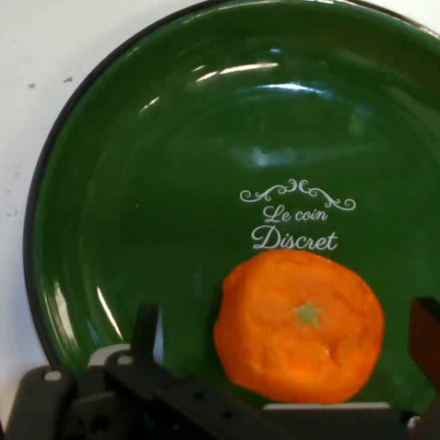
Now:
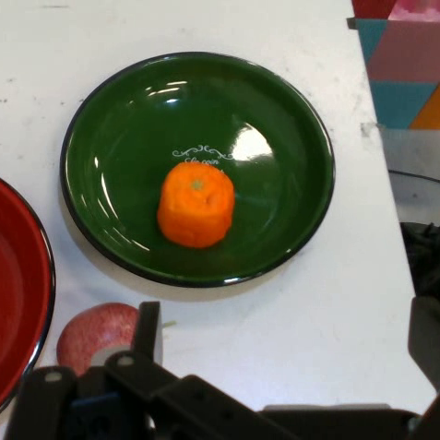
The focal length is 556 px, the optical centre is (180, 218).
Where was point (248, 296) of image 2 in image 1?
out of view
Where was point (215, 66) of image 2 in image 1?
[327, 22]
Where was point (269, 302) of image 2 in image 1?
out of view
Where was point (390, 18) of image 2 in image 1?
out of view
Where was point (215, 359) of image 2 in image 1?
out of view
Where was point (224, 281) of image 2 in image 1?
out of view
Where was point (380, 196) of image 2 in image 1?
out of view
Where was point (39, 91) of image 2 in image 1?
out of view
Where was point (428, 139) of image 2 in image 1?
out of view
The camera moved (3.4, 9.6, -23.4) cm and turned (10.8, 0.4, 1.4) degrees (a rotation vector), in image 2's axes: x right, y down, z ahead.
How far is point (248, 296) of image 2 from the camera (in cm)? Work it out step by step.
Same point in image 1: out of view, so can't triangulate
Depth by eye ≈ 43.7 cm
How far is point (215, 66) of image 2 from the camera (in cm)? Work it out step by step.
Same point in image 1: (327, 22)
Lens distortion: small
Corrected for the turn = (327, 22) rotated by (-10.8, -0.4, -1.4) degrees = (313, 131)
Parallax in x = 313 - 215 = 98 px
Pixels from centre = 313 - 180 = 133 px
Depth = (focal length * move right - pixels from centre * move ahead) / parallax = (556 * 3.4 - 133 * (-23.4)) / 98 = (1890.4 - (-3112.2)) / 98 = 5002.6 / 98 = 51.0 cm
